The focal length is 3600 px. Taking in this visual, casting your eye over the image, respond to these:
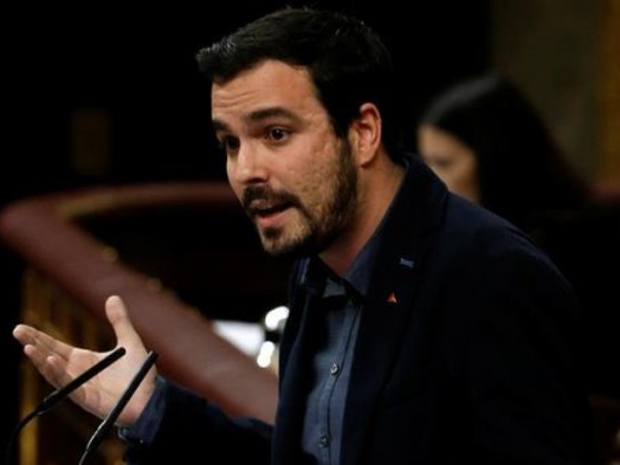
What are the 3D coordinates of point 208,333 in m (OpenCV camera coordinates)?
(-0.15, 0.15, 5.23)

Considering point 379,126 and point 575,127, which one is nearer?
point 379,126

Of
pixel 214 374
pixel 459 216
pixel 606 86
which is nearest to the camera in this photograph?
pixel 459 216

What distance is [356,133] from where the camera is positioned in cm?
366

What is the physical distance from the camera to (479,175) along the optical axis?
7317mm

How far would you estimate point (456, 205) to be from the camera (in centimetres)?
356

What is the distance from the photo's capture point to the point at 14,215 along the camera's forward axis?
8.30 meters

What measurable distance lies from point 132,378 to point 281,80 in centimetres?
40

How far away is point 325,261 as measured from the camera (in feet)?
12.2

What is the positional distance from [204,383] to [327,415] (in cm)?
106

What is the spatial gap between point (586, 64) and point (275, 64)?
7315mm

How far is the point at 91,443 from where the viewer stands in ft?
11.8

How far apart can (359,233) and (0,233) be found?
4.77m

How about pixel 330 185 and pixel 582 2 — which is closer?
pixel 330 185

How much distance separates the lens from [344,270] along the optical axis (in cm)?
370

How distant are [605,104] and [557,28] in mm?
591

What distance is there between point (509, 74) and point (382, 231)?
8.26m

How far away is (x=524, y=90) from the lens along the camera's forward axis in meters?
11.4

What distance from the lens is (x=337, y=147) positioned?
363 cm

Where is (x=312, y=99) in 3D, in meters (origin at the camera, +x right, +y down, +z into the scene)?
(0.00, -0.13, 3.60)

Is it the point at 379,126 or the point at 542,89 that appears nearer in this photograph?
the point at 379,126

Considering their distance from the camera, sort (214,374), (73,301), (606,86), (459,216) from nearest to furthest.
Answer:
(459,216) → (214,374) → (73,301) → (606,86)

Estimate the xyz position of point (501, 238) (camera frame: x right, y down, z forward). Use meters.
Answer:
(0.18, 0.01, 3.39)
